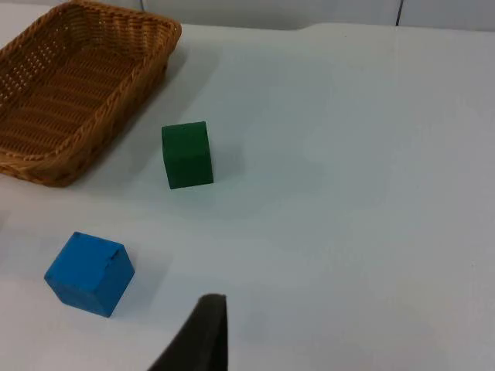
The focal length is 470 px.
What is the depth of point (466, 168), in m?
0.52
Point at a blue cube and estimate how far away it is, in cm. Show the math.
Pixel: (89, 273)
Endpoints: (71, 306), (109, 240)
Span in pixels = √((109 - 71)² + (306 - 240)²) = 76 px
True span ≈ 6.9 cm
Depth = focal length × true span / span in pixels = 470 × 6.9 / 76 = 42.7 cm
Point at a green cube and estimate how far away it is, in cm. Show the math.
Pixel: (187, 153)
Endpoints: (183, 123), (190, 186)
Span in pixels = √((190 - 183)² + (186 - 123)²) = 63 px
True span ≈ 6.8 cm
Depth = focal length × true span / span in pixels = 470 × 6.8 / 63 = 50.7 cm
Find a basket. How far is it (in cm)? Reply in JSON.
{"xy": [70, 86], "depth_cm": 62.1}
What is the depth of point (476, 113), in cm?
57.4
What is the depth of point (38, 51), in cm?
62.1
